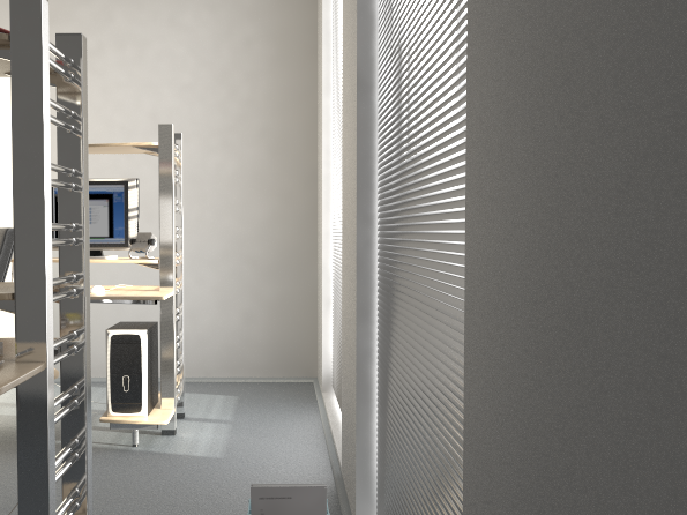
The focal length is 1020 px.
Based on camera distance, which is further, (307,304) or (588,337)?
(307,304)

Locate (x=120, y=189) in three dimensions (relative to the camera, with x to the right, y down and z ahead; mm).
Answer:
(-1162, -353, 5288)

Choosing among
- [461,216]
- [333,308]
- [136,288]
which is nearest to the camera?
[461,216]

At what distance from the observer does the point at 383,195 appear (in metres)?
3.19

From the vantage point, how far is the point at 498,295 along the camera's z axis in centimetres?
119

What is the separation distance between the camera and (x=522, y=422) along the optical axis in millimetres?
1071

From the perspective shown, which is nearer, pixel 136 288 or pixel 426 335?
pixel 426 335

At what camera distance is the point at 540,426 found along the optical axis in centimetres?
100

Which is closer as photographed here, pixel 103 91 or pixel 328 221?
pixel 328 221

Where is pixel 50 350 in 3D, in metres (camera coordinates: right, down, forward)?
(-0.68, 0.22, 2.33)

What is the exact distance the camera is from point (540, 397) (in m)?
1.00

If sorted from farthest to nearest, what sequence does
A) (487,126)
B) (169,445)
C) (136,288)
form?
(136,288), (169,445), (487,126)

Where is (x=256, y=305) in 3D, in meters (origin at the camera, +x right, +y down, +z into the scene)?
(-0.59, 0.33, 6.98)

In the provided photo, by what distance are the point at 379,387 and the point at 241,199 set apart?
12.4ft

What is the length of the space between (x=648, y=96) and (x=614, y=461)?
0.27m

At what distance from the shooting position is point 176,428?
5.16m

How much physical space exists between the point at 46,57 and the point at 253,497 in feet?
4.34

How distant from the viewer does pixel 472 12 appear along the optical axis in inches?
53.4

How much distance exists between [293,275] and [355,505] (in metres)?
3.63

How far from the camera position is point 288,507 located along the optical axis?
286 cm

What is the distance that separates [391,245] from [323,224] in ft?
10.5

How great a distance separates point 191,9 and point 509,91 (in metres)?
6.08

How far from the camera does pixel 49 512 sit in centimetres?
230
